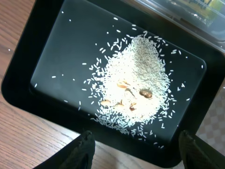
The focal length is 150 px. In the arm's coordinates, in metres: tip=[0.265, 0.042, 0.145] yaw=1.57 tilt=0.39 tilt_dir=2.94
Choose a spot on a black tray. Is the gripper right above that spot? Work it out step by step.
Black tray: at (45, 70)
Where the gripper would land: (127, 98)
Error right in the picture: about -0.128 m
Error up in the picture: about 0.044 m
Picture right, in the arm's axes = (cos(yaw), sin(yaw)) = (cos(1.57), sin(1.57)) = (0.001, 1.000)
Picture up, in the arm's axes = (-sin(yaw), cos(yaw)) = (-1.000, 0.001)
Move = error right * picture right + error up * picture up = -0.128 * (0.001, 1.000) + 0.044 * (-1.000, 0.001) = (-0.044, -0.128) m
New position = tip + move = (0.265, 0.042) + (-0.044, -0.128) = (0.221, -0.086) m
Distance to move = sqrt((-0.044)^2 + (-0.128)^2) = 0.135 m
Lined up (within 0.02 m)? 0.135 >= 0.02, so no
